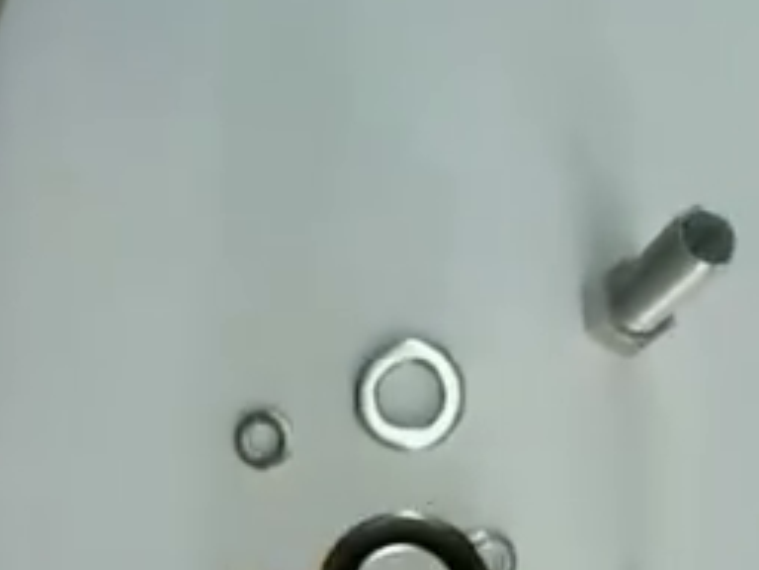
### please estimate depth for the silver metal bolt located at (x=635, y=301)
17.6 cm

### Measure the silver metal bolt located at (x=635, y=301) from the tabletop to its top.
6.5 cm

